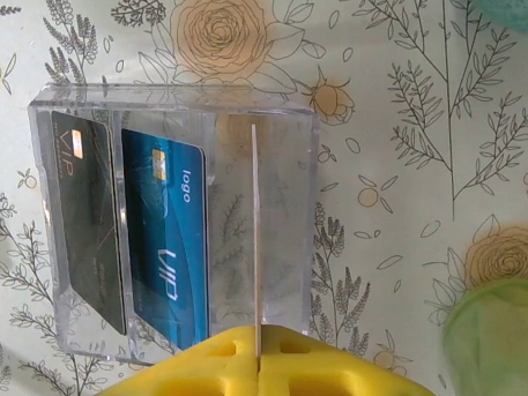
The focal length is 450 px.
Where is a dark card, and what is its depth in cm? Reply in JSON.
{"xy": [82, 141], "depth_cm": 17.3}
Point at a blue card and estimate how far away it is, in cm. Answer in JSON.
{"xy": [164, 169], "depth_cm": 16.4}
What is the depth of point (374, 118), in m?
0.199
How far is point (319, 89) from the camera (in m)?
0.196
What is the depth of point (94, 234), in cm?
18.1
